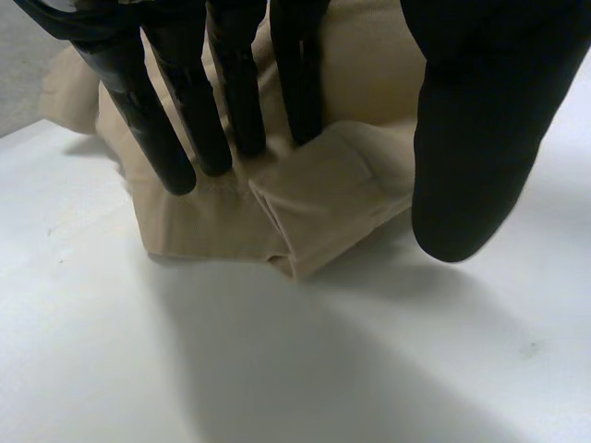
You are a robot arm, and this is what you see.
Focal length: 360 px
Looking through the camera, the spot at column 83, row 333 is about 32.8 cm away.
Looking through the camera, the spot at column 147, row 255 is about 37.8 cm away.
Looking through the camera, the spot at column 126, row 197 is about 44.6 cm away.
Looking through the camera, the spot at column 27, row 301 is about 36.3 cm away.
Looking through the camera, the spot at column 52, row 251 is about 40.5 cm away.
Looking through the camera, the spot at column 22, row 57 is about 58.9 cm away.
